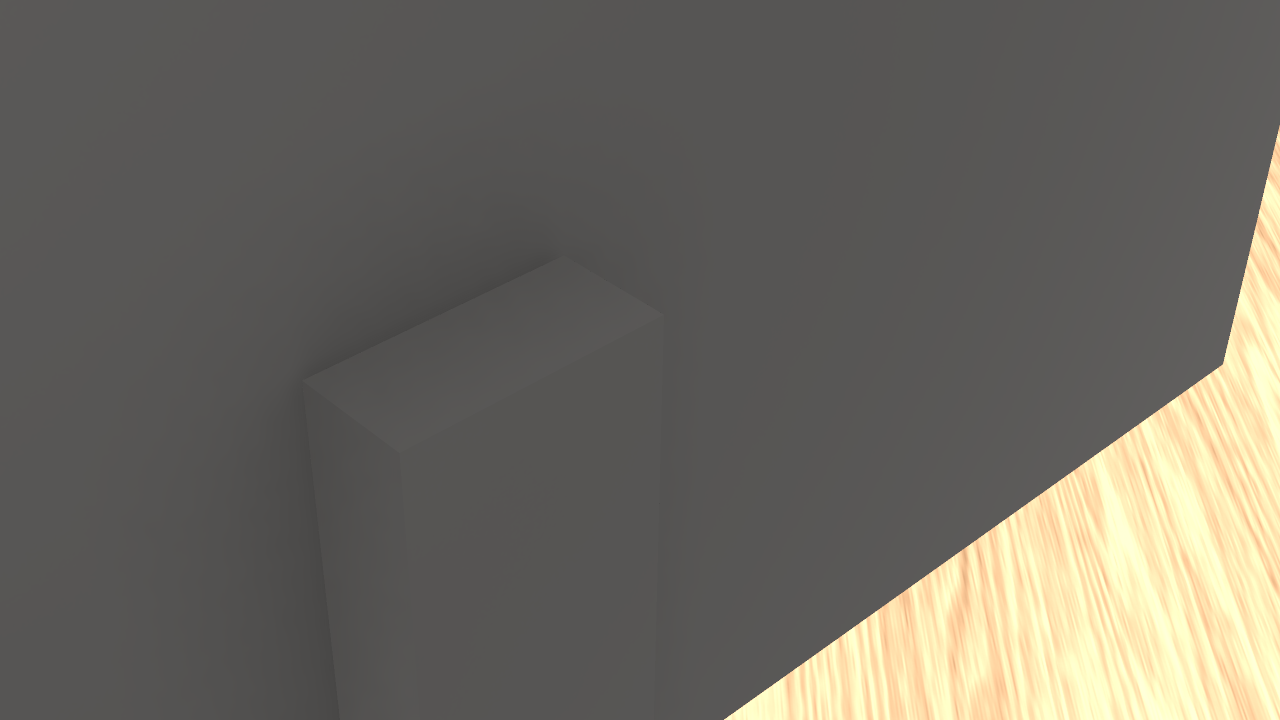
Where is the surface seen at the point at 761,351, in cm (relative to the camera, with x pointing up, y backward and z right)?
(0.2, -38.5, 2.5)

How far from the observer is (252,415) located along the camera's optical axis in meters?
0.292

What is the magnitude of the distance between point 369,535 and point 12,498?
57 millimetres

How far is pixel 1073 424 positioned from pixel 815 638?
0.103m

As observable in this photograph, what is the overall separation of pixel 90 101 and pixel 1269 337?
2.154ft

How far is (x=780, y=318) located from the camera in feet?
1.261

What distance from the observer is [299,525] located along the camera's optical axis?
12.22 inches

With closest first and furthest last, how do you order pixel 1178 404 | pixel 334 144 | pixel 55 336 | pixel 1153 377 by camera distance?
pixel 55 336
pixel 334 144
pixel 1153 377
pixel 1178 404

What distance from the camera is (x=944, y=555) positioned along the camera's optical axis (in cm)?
48.6

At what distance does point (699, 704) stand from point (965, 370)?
0.102m

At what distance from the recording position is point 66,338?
26.1 centimetres

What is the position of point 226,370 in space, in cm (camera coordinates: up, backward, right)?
(-0.2, -28.4, -6.3)

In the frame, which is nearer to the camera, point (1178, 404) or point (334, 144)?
point (334, 144)

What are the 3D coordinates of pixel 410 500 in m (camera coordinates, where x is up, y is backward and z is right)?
(-0.021, -0.286, -0.035)

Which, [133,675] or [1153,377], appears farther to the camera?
[1153,377]

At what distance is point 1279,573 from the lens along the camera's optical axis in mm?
682

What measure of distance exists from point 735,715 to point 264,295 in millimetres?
371

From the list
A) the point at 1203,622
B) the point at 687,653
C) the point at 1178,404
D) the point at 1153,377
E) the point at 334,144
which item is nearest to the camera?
the point at 334,144

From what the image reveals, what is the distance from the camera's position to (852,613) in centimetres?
46.4

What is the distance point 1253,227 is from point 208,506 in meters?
0.347

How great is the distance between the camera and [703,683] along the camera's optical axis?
427 millimetres

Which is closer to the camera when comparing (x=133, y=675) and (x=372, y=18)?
(x=372, y=18)

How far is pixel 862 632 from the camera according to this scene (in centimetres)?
65.3
